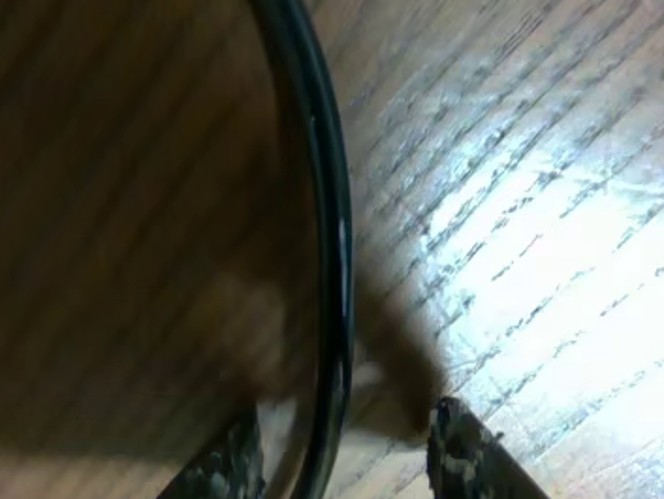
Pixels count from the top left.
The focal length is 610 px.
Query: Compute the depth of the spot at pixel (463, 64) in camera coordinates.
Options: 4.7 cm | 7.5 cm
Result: 7.5 cm
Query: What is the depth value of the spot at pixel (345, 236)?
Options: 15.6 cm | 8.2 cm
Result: 8.2 cm
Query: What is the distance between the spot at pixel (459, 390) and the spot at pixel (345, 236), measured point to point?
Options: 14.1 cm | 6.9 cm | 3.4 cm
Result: 3.4 cm
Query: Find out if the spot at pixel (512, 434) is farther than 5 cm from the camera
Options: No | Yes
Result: Yes
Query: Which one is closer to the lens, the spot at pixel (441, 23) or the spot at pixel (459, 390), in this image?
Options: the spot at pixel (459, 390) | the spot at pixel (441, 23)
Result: the spot at pixel (441, 23)
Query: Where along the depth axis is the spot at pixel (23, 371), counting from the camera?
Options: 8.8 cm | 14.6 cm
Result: 8.8 cm
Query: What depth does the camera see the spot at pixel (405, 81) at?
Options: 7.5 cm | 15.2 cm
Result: 7.5 cm
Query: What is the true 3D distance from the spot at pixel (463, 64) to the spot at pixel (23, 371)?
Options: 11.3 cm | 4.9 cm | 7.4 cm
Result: 7.4 cm
